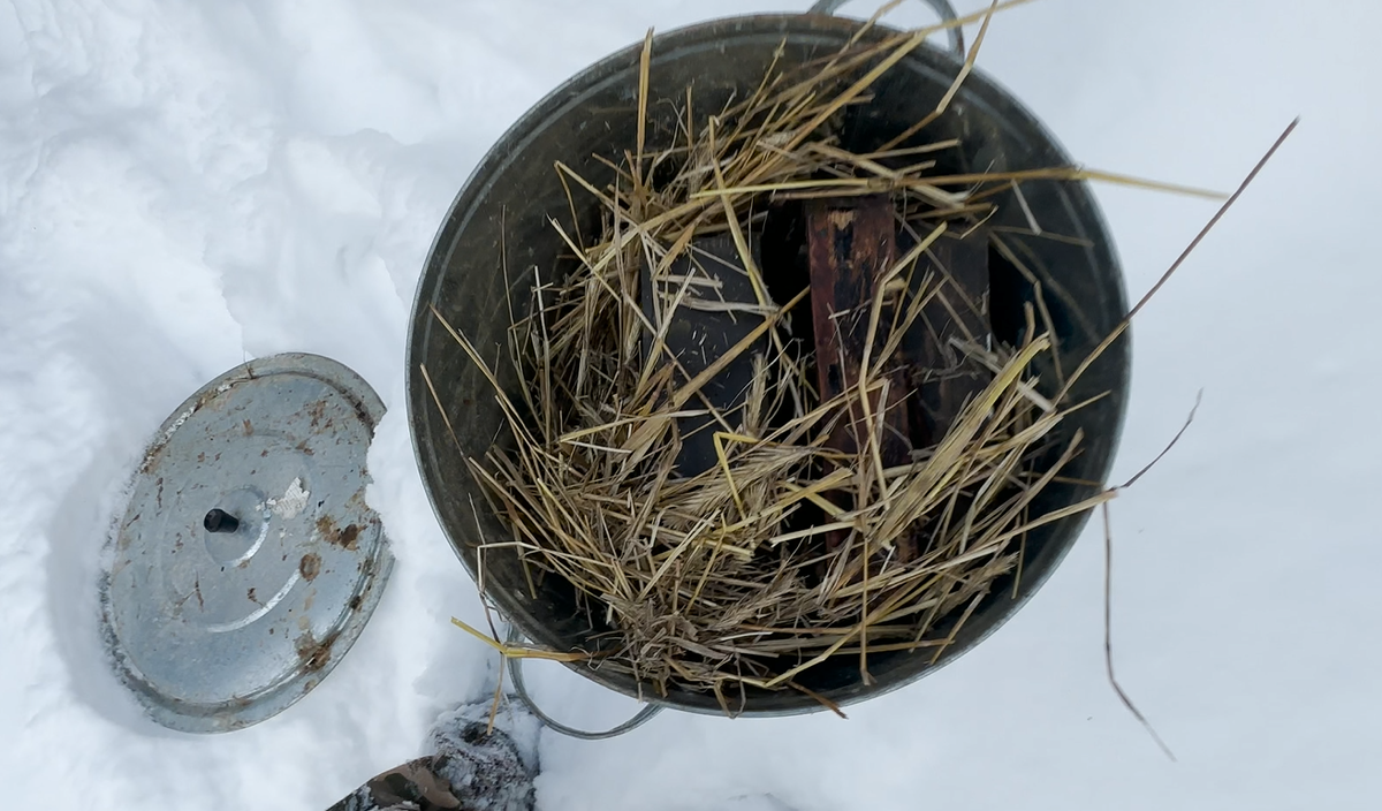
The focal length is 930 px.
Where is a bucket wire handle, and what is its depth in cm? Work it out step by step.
Pixel: (559, 725)
Endpoints: (509, 674), (630, 732)
Apparent span = √((630 − 509)² + (732 − 674)²) = 134 px
Real span ≈ 8.0 cm
Depth = focal length × real span / apparent span = 930 × 8.0 / 134 = 55.5 cm
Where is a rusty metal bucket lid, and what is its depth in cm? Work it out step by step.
Pixel: (248, 545)
Endpoints: (179, 729), (317, 357)
Apparent span = √((317 − 179)² + (729 − 357)²) = 397 px
Real span ≈ 31.0 cm
Depth = focal length × real span / apparent span = 930 × 31.0 / 397 = 72.6 cm
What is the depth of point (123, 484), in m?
0.747
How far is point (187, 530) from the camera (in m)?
0.733
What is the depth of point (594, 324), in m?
0.582
